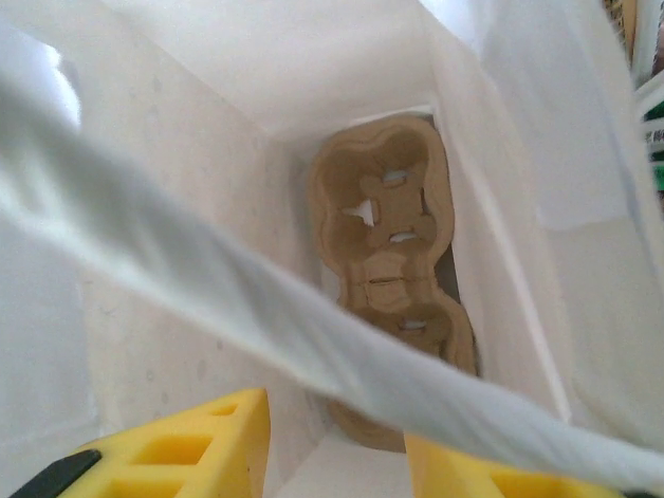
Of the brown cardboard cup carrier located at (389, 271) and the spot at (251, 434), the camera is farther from the brown cardboard cup carrier located at (389, 271).
